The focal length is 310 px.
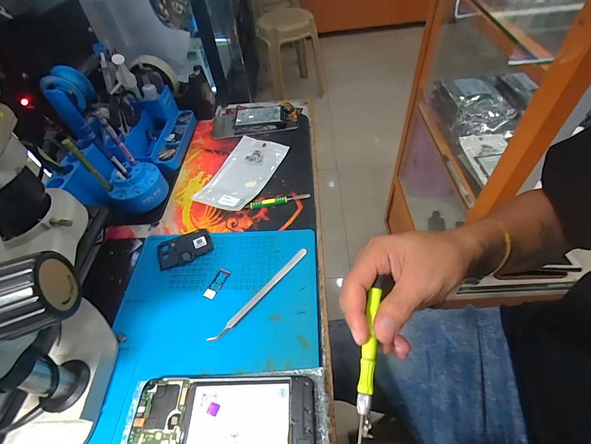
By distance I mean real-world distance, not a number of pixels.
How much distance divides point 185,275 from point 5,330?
19.3 cm

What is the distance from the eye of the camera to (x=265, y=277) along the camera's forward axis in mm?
375

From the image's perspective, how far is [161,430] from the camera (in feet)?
0.884

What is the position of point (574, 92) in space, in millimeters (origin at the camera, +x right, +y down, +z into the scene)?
(307, -143, 340)

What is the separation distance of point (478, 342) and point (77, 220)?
517mm

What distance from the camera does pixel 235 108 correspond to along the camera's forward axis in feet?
2.010

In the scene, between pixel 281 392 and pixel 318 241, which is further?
pixel 318 241

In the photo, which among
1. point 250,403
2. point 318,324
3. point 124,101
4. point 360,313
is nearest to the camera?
point 360,313

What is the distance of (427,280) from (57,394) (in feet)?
1.095

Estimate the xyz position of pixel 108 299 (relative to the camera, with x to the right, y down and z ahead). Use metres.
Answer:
(-0.225, 0.093, 0.371)

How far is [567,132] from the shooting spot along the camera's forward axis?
0.379 meters

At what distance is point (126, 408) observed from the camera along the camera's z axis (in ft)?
0.971

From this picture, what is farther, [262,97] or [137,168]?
[262,97]

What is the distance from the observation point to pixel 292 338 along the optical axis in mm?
326

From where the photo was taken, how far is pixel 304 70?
2.177 m

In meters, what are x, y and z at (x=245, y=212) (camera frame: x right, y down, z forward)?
(-0.072, -0.014, 0.444)

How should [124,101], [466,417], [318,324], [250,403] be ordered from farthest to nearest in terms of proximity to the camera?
[124,101]
[466,417]
[318,324]
[250,403]

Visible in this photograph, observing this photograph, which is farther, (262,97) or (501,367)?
(262,97)

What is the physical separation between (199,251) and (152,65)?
364 mm

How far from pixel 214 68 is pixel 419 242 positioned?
62.90 inches

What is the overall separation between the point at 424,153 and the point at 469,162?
0.896 ft

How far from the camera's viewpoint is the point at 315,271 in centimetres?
37.6

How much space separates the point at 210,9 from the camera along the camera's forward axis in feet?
5.965
